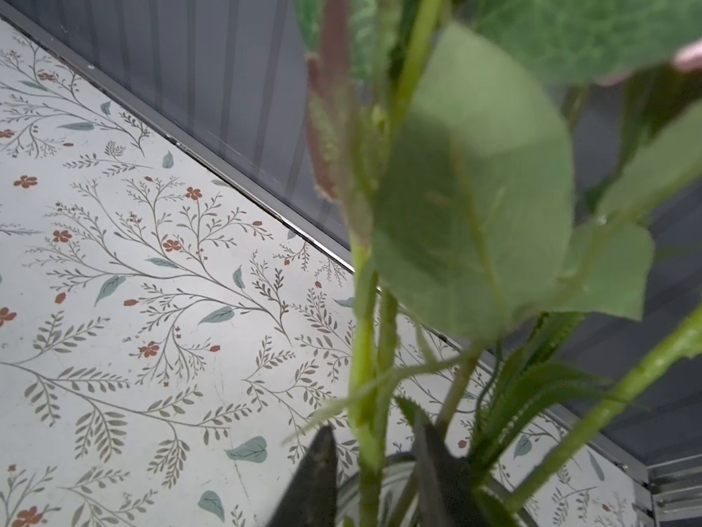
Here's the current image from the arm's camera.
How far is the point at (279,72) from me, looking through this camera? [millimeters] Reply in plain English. The depth of the point at (279,72) is 363 millimeters.
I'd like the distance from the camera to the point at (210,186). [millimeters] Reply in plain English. In camera coordinates, the point at (210,186) has a depth of 439 millimeters.
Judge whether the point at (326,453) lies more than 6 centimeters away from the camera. yes
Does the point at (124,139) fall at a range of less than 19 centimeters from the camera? no
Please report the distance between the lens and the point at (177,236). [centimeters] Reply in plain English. Looking through the camera, the point at (177,236) is about 39 centimeters away.
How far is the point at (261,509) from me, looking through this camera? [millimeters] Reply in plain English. The camera is separated from the point at (261,509) by 276 millimeters.
